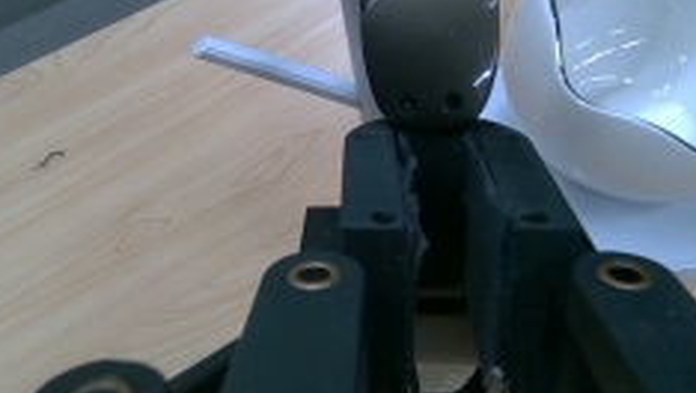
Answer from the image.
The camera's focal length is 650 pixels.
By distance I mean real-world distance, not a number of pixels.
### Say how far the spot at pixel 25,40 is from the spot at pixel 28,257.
About 1249 mm.

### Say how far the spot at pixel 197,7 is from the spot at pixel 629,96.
About 302 mm.

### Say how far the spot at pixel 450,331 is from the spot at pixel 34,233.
About 314 mm.

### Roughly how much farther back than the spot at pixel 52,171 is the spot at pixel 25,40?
About 1025 mm.

